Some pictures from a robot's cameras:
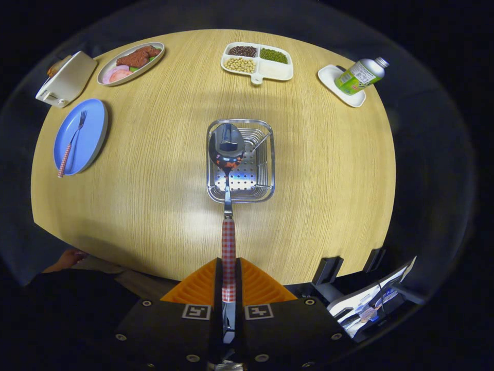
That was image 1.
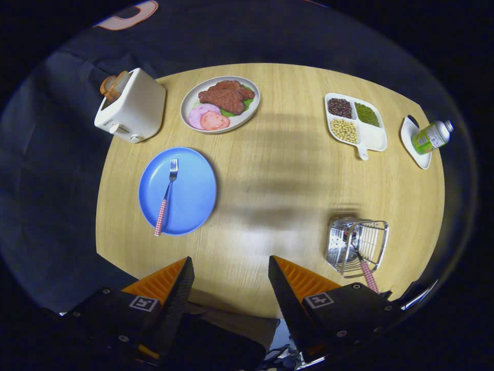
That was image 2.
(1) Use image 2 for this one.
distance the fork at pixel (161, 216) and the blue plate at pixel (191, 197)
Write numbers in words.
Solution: Three inches
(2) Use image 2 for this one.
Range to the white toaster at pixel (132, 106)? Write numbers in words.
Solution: Eleven inches
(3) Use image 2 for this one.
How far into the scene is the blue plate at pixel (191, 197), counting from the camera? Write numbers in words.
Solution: Fourteen inches
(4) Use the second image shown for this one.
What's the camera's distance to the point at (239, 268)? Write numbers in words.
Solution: Twelve inches
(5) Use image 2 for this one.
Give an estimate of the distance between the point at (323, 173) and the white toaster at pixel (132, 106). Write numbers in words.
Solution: Eighteen inches
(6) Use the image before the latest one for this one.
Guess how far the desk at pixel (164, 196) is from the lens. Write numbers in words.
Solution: Eleven inches
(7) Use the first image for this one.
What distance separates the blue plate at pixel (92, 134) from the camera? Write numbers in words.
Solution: Nine inches
